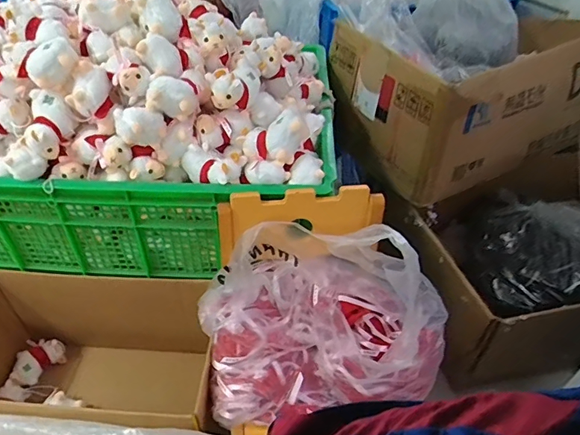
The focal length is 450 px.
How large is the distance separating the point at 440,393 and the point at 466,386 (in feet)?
0.190

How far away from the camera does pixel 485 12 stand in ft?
3.611

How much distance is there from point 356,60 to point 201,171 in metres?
0.510

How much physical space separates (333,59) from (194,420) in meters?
0.930

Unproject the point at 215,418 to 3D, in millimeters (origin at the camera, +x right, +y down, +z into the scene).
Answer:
(-129, 345, 753)

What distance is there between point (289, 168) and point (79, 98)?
0.381 metres

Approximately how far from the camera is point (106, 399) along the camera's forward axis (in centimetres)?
99.6

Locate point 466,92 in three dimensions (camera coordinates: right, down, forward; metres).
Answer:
(0.388, -0.274, 1.044)

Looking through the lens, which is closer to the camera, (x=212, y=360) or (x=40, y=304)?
(x=212, y=360)

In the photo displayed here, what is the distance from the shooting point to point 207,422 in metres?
0.747

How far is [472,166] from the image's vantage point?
1062 mm

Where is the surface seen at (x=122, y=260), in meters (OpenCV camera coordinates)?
(-0.349, 0.090, 0.909)

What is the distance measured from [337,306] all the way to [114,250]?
457mm

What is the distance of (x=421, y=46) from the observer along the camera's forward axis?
1.112m

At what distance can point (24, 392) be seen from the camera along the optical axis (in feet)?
3.185

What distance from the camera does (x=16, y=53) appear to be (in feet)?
2.483

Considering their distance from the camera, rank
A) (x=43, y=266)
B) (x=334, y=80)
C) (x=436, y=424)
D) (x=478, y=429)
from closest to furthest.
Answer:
1. (x=478, y=429)
2. (x=436, y=424)
3. (x=43, y=266)
4. (x=334, y=80)

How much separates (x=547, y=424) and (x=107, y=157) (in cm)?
74.2

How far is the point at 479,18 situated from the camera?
1116 mm

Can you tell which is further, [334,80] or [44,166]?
[334,80]

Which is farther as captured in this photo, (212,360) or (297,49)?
(297,49)

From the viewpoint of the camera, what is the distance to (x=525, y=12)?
1.464 metres

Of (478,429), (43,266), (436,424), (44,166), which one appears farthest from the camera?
(43,266)
